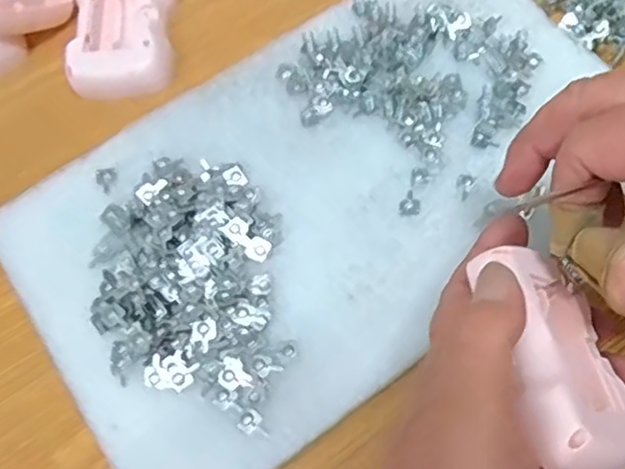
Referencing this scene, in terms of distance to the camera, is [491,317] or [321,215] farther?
[321,215]

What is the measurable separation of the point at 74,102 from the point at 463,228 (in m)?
0.225

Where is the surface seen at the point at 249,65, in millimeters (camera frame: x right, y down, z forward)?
(-31, -91, 372)

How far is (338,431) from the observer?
0.286 m

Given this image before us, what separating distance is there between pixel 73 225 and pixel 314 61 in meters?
0.147

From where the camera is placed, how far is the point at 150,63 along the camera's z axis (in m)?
0.377

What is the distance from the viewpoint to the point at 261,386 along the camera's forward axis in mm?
293

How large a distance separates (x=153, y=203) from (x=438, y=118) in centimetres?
14.7

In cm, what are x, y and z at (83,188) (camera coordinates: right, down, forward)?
(-11.1, -2.2, 35.5)

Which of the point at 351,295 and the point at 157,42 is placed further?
the point at 157,42

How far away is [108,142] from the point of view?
367 mm

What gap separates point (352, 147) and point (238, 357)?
0.389 ft

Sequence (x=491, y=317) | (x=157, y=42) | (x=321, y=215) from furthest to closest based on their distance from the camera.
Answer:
(x=157, y=42)
(x=321, y=215)
(x=491, y=317)

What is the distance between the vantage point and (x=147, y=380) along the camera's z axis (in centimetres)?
30.3

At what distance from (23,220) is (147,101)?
88 mm

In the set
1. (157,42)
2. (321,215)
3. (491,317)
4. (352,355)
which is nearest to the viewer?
(491,317)

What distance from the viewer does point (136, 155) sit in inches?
14.10

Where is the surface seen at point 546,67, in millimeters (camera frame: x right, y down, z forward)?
(126, -90, 338)

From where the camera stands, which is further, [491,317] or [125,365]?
[125,365]

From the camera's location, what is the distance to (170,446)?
29.0 centimetres

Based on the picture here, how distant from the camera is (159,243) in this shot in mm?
327

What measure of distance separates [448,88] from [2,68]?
246 mm

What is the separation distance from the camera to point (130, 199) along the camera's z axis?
1.129 ft
